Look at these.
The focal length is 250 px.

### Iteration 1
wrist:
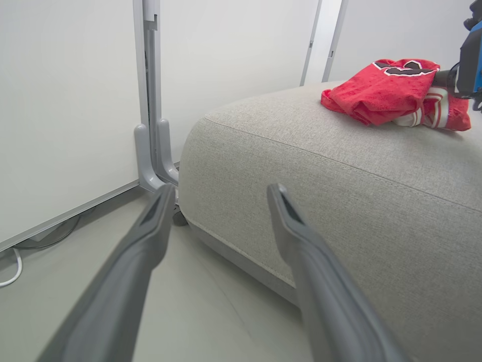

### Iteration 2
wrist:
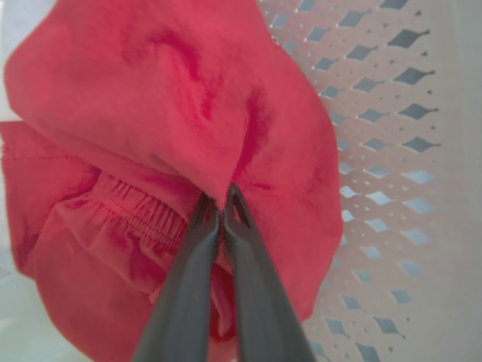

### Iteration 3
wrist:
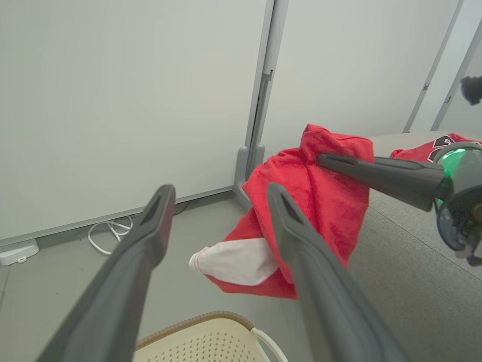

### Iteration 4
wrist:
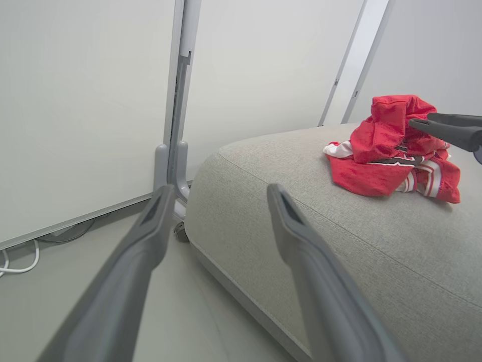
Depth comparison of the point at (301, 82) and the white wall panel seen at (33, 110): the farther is the point at (301, 82).
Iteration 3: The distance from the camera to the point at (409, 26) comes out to 100 cm.
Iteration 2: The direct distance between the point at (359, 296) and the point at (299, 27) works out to 11 cm.
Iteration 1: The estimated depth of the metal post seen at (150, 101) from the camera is 65 cm.
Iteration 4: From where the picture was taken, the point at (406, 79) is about 117 cm away.
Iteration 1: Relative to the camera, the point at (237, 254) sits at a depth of 48 cm.
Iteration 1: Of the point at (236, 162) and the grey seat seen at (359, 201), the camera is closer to the grey seat seen at (359, 201).
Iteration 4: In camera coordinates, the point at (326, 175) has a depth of 44 cm.
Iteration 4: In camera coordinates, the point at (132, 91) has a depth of 57 cm.
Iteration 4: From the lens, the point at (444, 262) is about 31 cm away.
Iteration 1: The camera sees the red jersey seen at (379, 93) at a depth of 34 cm.
